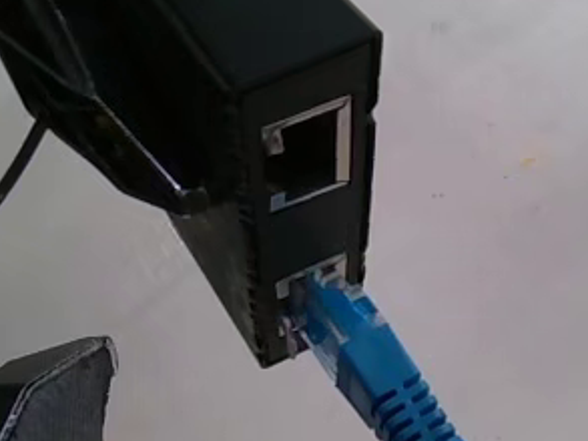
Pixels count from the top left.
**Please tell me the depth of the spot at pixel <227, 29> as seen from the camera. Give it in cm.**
10 cm.

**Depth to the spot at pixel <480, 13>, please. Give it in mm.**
About 332 mm.

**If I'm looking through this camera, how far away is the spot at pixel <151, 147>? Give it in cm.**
The camera is 11 cm from the spot at pixel <151, 147>.

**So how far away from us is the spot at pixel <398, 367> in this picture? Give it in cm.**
I'd say 10 cm.

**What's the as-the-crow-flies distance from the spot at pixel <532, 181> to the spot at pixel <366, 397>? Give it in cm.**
Close to 19 cm.

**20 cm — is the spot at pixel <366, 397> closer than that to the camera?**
yes

